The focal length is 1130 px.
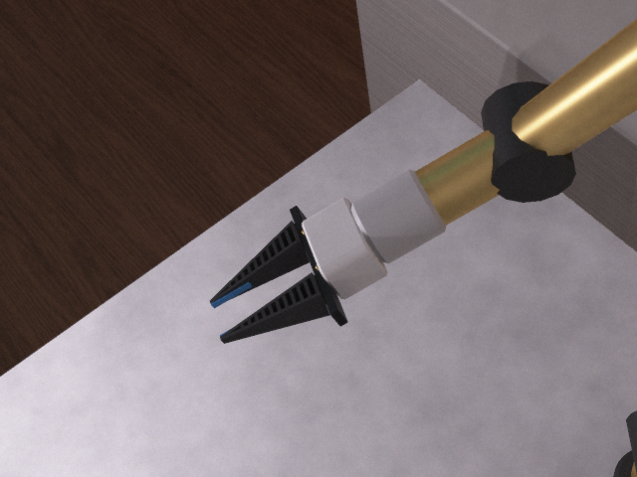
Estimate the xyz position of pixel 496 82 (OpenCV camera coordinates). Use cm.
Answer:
(24.3, -21.3, 154.1)

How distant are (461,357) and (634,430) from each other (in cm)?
22.8

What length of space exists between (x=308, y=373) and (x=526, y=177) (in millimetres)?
497

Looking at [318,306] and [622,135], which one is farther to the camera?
[622,135]

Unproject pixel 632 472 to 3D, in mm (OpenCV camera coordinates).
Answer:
(275, 205, 987)

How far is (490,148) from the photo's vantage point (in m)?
0.696

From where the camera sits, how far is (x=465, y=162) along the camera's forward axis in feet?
2.291

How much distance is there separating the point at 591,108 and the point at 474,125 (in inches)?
26.58

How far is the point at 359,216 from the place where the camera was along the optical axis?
0.707 metres

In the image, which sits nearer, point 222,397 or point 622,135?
point 222,397

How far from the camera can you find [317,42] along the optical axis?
8.489 ft

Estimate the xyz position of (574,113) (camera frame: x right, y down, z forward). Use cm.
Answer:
(14.3, -7.0, 63.0)

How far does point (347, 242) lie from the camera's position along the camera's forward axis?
70.6 centimetres

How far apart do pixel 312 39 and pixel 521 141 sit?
1962mm

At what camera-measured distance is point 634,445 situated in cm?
93.4

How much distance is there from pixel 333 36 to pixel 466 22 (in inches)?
43.69

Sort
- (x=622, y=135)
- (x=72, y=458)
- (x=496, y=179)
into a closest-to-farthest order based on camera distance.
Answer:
(x=496, y=179)
(x=72, y=458)
(x=622, y=135)

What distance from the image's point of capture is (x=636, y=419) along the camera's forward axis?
938 millimetres

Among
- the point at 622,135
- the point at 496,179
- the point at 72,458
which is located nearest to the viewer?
the point at 496,179

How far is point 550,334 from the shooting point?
112.8 cm

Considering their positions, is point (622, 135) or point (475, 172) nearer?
point (475, 172)

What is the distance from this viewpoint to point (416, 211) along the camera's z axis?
0.699 m

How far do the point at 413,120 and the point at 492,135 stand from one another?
24.00 inches
